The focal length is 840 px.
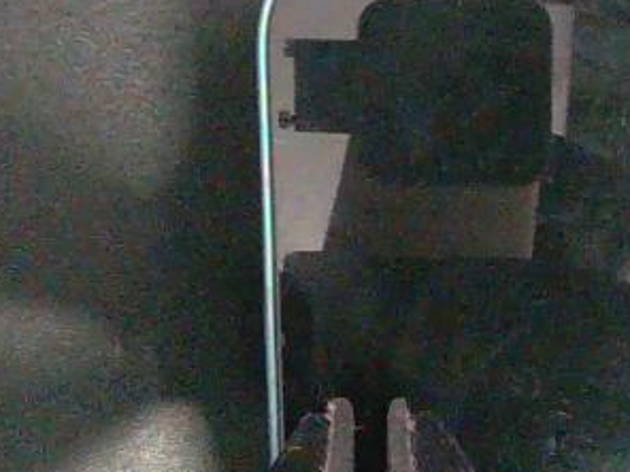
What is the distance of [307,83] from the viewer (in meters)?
0.098

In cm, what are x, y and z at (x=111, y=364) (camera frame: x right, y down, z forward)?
(-2.4, 1.5, 10.3)

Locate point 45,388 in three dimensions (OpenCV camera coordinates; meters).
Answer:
(-0.031, 0.017, 0.100)

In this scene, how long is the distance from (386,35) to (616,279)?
3.8 cm

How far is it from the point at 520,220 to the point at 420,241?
12 millimetres

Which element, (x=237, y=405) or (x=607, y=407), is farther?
(x=237, y=405)

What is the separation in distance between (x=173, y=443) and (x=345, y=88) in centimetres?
5.0

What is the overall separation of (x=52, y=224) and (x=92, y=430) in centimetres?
2.5

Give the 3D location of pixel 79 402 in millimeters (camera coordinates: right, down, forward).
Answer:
(-28, 19, 102)

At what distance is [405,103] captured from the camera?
0.095 m

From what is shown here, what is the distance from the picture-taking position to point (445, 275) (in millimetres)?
97

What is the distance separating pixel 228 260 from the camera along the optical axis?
11.0cm

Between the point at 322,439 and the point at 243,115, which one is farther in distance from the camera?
the point at 243,115

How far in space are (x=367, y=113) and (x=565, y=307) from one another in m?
0.031

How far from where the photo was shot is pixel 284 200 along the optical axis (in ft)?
0.335

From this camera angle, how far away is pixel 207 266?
0.108m

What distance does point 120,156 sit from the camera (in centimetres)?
10.0

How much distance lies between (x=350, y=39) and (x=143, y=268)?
3.7cm

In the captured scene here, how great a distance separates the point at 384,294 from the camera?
0.100 m

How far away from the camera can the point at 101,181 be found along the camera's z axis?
10.0 centimetres
